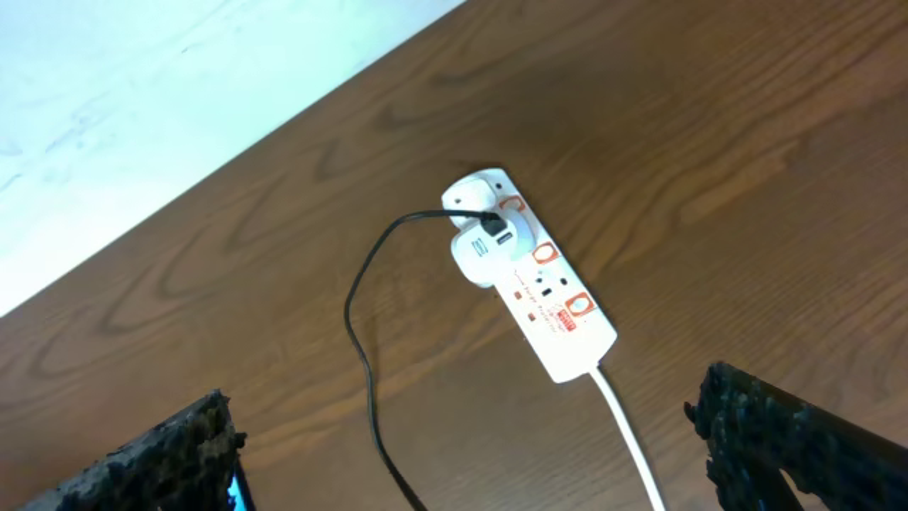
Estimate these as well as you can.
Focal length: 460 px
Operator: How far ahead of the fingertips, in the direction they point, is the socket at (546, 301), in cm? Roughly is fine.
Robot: 27
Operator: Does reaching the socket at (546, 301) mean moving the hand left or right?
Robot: right
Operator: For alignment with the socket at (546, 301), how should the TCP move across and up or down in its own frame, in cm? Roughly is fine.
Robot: right by 8, down by 13
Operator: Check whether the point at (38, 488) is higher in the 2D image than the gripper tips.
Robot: no
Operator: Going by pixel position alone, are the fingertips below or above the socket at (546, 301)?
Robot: below
